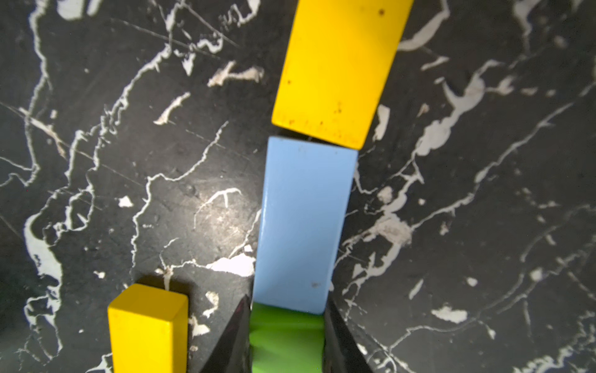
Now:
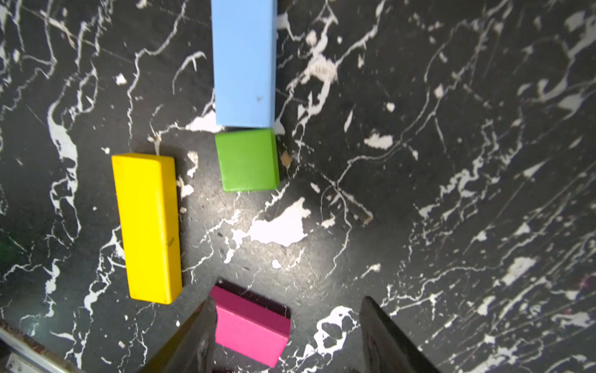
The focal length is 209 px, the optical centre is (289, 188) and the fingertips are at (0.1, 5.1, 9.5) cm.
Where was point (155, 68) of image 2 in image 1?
[173, 196]
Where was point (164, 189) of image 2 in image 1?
[174, 350]
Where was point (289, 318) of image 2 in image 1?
out of view
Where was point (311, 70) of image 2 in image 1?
[378, 229]
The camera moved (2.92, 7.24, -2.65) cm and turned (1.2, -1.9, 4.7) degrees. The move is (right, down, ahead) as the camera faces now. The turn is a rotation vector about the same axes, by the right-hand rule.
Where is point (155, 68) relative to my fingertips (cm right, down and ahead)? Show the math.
Match in image 1: (173, 196)
Lens distortion: small
With the camera's turn undone = (173, 196) rotated by (-1.2, 1.9, -4.7) degrees = (183, 209)
Disparity in y = 209 − 68 = 141 px
Pixels from centre = 209 − 188 = 21 px
Depth = (focal length × move down − pixels from centre × move ahead) / disparity = (209 × 7.24 − 21 × (-2.65)) / 141 = (1513.16 − (-55.65)) / 141 = 1568.81 / 141 = 11.1 cm
Right of the camera ≈ -7.1 cm
Down from the camera ≈ -6.0 cm
Offset = (right, down, depth) − fingertips = (-7.1, -6.0, 11.1) − (0.1, 5.1, 9.5) = (-7.2, -11.1, 1.6) cm
Would the fingertips close on that exact spot? no
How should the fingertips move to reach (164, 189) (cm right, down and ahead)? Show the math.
Match in image 1: (174, 350)
Lens distortion: small
With the camera's turn undone = (174, 350) rotated by (-1.2, 1.9, -4.7) degrees = (195, 363)
Disparity in y = 363 − 189 = 174 px
Pixels from centre = 363 − 188 = 175 px
Depth = (focal length × move down − pixels from centre × move ahead) / disparity = (209 × 7.24 − 175 × (-2.65)) / 174 = (1513.16 − (-463.75)) / 174 = 1976.91 / 174 = 11.4 cm
Right of the camera = (x − centre x) × depth / focal length = (164 − 289) × 11.4 / 209 = -6.8 cm
Down from the camera = (y − centre y) × depth / focal length = (189 − 188) × 11.4 / 209 = 0.1 cm
Offset = (right, down, depth) − fingertips = (-6.8, 0.1, 11.4) − (0.1, 5.1, 9.5) = (-6.9, -5.0, 1.9) cm
Would the fingertips close on that exact spot? no
